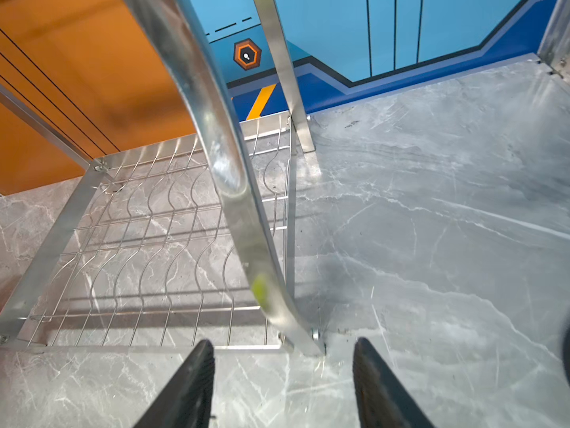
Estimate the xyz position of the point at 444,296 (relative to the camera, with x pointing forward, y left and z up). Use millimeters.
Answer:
(261, -153, -73)

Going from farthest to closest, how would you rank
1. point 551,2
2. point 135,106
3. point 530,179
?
point 135,106 > point 551,2 > point 530,179

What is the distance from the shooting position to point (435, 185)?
0.32m

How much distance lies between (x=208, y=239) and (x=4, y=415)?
0.31m

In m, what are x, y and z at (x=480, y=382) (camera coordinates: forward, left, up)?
(0.222, -0.157, -0.126)

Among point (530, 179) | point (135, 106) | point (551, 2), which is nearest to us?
point (530, 179)

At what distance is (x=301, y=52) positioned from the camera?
421mm

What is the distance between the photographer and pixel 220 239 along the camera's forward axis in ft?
1.25

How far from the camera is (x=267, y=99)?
19.03 inches

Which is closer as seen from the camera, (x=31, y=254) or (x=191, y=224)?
(x=191, y=224)

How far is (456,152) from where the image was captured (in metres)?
0.34

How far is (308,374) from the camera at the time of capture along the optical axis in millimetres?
261

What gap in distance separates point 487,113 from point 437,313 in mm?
272

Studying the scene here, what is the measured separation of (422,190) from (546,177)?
0.12 m

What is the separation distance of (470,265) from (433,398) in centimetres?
12.0

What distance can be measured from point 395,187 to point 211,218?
0.872 ft

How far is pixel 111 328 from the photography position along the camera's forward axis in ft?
1.17

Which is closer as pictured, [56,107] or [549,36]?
[549,36]

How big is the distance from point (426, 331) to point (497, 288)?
0.249 feet

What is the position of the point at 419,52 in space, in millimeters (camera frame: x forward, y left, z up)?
(418, -215, 241)

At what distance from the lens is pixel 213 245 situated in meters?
0.38

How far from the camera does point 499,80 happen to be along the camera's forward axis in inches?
15.04

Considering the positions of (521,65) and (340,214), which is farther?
(521,65)
